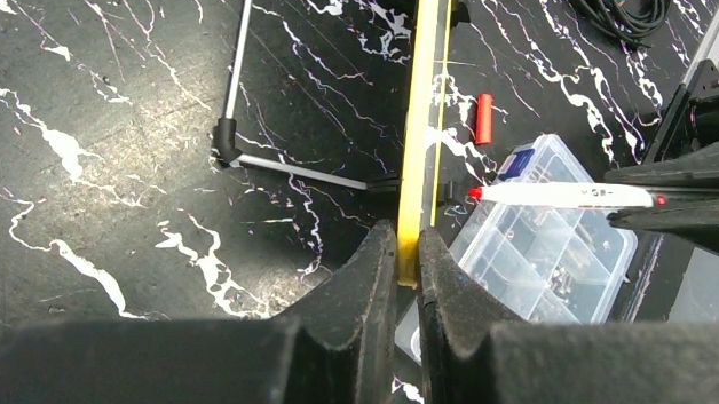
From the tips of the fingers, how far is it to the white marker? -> Estimated at 2.2 inches.
